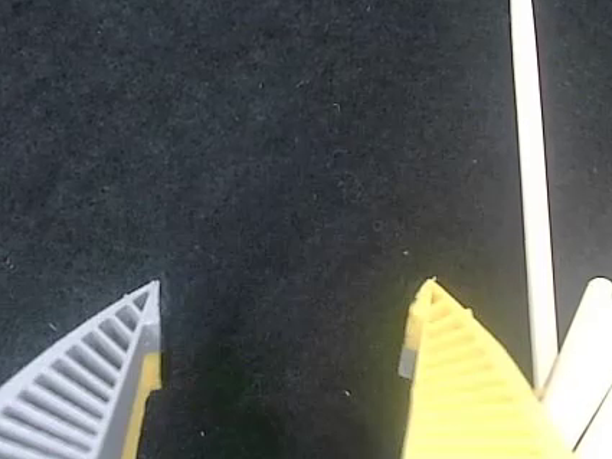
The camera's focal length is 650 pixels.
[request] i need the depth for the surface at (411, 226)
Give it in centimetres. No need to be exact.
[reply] 17 cm
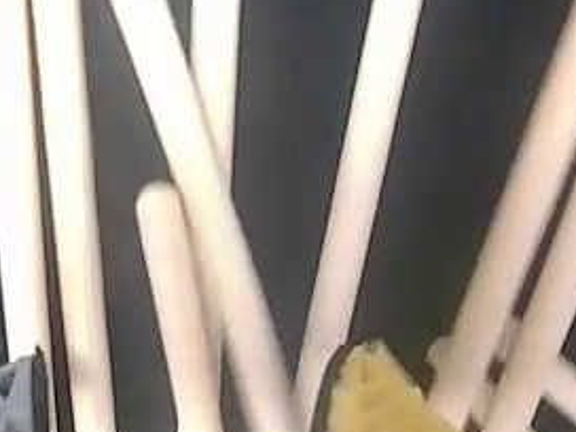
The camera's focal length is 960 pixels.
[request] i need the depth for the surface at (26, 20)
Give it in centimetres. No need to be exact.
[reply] 12 cm
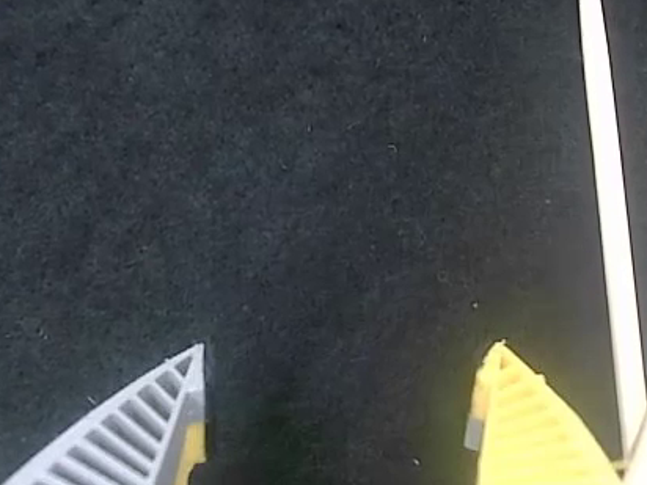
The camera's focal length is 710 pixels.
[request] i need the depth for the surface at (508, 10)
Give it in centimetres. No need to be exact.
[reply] 18 cm
